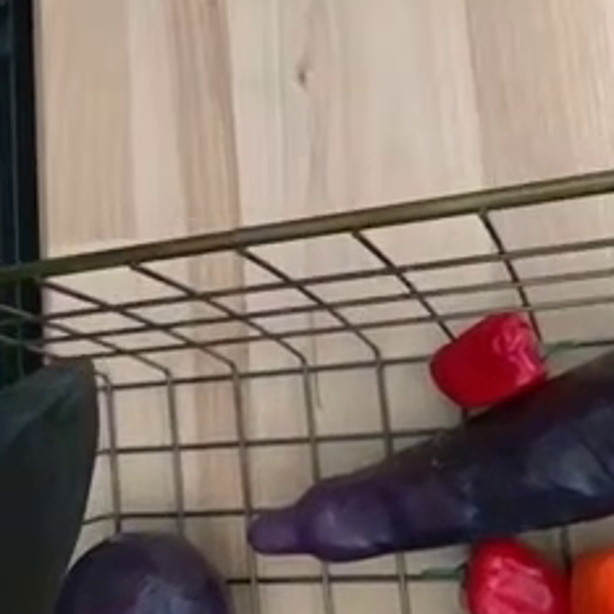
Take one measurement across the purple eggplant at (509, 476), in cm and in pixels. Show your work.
Physical span ≈ 3.8 cm
Opposite edges: (482, 412), (532, 528)
Span in the image = √((532 − 482)² + (528 − 412)²) = 126 px
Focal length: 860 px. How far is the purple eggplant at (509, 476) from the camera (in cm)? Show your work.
Depth = focal length × physical span ÷ span in the image = 860 × 3.8 ÷ 126 = 25.9 cm
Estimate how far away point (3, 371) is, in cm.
37.2
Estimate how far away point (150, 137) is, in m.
0.358
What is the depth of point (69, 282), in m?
0.364
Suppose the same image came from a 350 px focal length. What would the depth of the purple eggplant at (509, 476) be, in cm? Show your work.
Depth = focal length × physical span ÷ span in the image = 350 × 3.8 ÷ 126 = 10.6 cm
